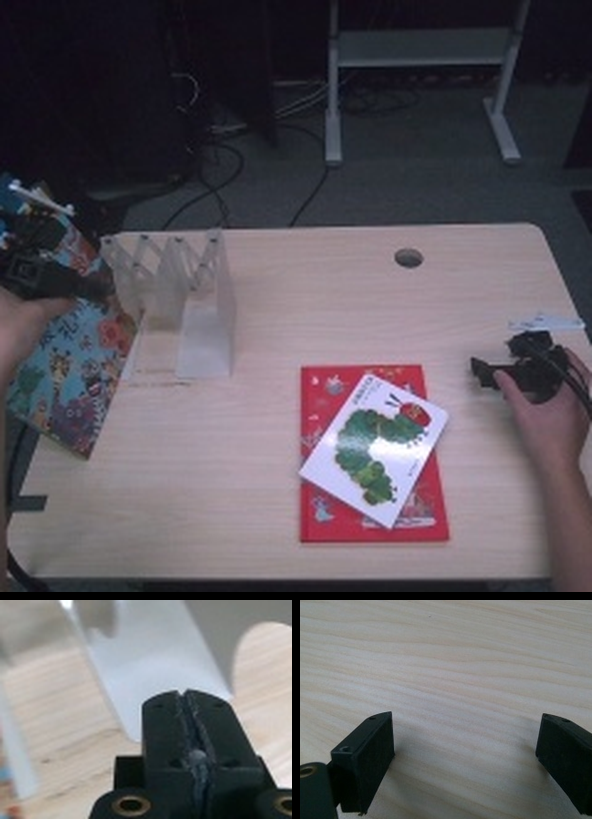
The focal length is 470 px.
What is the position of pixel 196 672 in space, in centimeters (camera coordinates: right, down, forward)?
(3.7, -2.8, 34.2)

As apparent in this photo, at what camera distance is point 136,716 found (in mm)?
326

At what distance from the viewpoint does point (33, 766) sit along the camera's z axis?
0.306 m

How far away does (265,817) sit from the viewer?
0.230 feet

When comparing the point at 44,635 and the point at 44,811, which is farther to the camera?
the point at 44,635

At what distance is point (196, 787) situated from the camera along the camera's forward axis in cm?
8.4

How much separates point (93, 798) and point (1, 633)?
13.2 centimetres

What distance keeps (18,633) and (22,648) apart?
1.2 cm

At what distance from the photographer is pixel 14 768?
303 millimetres

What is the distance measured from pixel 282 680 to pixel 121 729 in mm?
129

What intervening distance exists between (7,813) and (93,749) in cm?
7.0

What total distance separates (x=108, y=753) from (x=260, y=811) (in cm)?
25.0

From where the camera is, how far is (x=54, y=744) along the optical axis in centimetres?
31.2

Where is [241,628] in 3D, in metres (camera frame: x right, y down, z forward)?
(0.060, -0.051, 0.292)

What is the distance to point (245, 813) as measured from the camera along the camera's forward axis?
0.259ft

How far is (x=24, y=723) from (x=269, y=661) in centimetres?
18.7

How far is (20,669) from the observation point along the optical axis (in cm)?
32.0

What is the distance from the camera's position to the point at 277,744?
0.340 meters

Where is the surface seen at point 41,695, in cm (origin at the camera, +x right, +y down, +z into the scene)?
(-7.1, -1.0, 31.8)
